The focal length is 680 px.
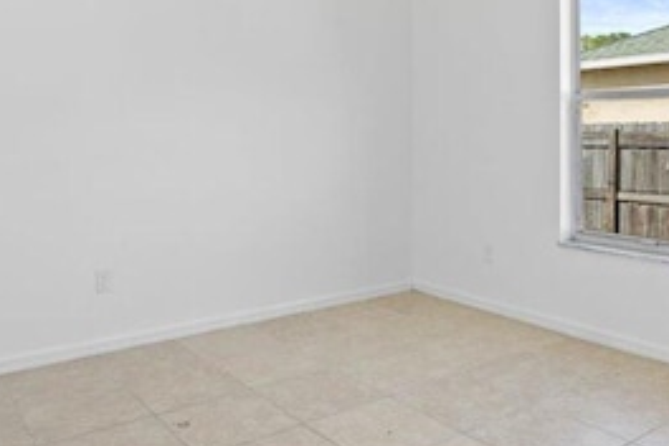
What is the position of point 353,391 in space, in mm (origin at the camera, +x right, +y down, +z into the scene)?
(94, 722, 3141)

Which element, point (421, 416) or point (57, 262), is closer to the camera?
point (421, 416)

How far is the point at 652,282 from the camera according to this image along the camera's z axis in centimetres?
345

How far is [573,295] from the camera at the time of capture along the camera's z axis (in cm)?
386

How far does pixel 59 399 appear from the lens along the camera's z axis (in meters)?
3.11

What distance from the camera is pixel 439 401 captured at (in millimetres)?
3018

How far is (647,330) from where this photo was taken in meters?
3.50

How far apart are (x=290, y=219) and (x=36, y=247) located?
1.50 metres

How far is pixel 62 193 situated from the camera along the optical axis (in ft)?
11.4

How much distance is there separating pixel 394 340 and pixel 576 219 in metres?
1.29

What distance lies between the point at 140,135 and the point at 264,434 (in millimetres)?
1764

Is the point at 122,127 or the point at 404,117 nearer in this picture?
the point at 122,127

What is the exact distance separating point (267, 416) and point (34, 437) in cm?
88

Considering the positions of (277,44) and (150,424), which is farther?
(277,44)

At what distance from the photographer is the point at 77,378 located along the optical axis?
10.9 ft

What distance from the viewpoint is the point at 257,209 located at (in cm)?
418

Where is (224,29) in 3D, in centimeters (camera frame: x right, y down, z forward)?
(-64, -116, 389)

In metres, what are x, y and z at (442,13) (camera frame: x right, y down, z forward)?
(0.76, -1.47, 4.51)

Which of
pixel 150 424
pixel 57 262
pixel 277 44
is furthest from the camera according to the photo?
pixel 277 44

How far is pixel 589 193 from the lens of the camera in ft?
12.9

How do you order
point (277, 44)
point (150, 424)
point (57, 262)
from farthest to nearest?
point (277, 44), point (57, 262), point (150, 424)

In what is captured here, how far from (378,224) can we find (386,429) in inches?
85.5

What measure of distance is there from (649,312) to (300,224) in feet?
6.82
